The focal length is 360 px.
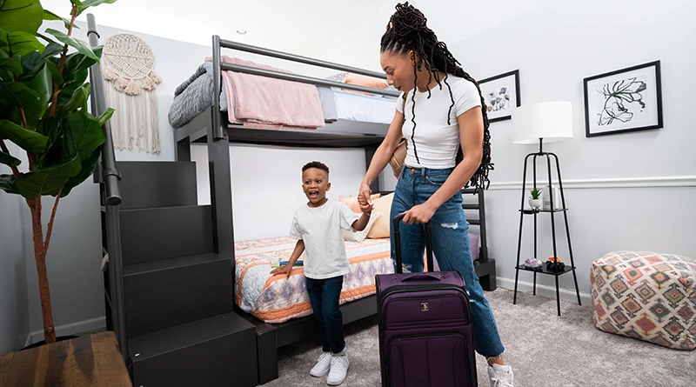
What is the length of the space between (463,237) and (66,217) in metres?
2.57

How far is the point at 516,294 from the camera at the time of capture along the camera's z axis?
8.59 feet

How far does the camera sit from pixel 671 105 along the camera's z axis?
2.06m

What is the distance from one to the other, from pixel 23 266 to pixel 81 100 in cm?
177

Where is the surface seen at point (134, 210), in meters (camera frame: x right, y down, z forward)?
(-1.10, 0.09, 1.88)

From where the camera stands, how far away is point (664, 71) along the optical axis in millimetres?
2076

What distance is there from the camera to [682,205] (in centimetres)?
204

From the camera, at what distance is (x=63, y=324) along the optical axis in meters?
2.39

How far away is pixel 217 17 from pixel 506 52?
2.78m

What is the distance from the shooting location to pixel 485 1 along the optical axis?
292 centimetres

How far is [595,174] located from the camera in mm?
2371

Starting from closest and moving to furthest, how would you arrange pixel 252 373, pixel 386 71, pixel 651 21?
pixel 386 71 → pixel 252 373 → pixel 651 21

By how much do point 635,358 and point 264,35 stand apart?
13.9ft

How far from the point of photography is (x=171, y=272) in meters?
1.65

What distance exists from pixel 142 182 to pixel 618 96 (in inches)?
119

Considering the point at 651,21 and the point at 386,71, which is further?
the point at 651,21

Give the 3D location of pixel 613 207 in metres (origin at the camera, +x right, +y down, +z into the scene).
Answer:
(1.68, 0.09, 2.30)

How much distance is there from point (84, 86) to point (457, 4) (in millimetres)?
2939

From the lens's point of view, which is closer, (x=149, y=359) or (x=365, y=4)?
(x=149, y=359)

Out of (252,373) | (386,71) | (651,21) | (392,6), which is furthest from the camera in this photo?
(392,6)

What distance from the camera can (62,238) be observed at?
94.9 inches

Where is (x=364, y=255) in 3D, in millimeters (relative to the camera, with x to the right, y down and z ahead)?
(96, 368, 2164)

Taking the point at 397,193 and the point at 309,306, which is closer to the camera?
the point at 397,193
